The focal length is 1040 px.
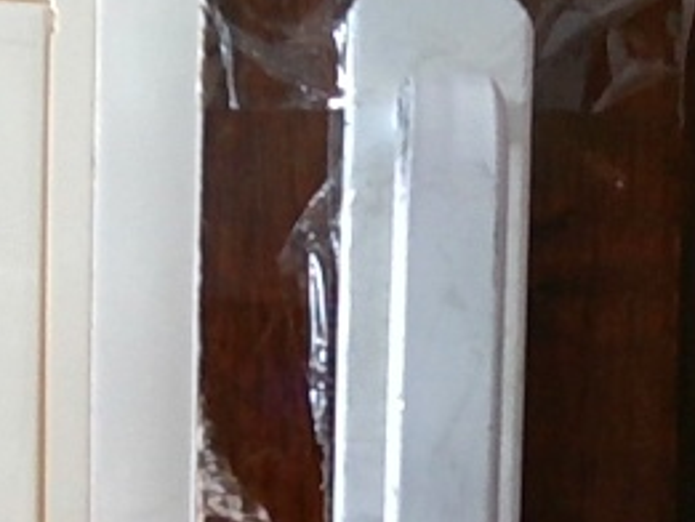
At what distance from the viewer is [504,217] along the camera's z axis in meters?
0.136

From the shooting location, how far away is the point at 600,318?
169 millimetres

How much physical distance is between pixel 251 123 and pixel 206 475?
59 mm

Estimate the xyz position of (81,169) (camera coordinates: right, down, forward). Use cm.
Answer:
(-6.8, -2.3, 28.7)

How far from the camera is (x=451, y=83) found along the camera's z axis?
0.137 m

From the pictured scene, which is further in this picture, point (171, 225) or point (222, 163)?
point (171, 225)

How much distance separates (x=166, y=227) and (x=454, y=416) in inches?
6.58

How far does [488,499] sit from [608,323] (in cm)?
5.1

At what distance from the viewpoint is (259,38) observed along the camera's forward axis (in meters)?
0.176

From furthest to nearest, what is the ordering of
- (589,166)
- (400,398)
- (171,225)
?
(171,225) > (589,166) > (400,398)

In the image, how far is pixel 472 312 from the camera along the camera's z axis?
133 mm

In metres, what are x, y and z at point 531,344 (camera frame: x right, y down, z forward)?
(0.031, 0.014, 0.170)

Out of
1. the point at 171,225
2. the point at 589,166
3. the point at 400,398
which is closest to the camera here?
the point at 400,398

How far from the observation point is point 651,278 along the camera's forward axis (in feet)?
0.554

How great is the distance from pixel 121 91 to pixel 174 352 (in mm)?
70

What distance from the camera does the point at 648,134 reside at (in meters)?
0.169

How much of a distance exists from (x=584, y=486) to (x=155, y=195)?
6.18 inches

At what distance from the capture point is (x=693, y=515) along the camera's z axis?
0.265 meters

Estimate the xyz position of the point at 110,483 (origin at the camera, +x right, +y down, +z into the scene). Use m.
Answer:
(-0.062, 0.060, 0.281)

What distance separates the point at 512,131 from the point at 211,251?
5.5cm

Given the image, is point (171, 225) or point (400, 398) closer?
point (400, 398)

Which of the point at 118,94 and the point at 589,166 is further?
the point at 118,94

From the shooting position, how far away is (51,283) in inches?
11.26
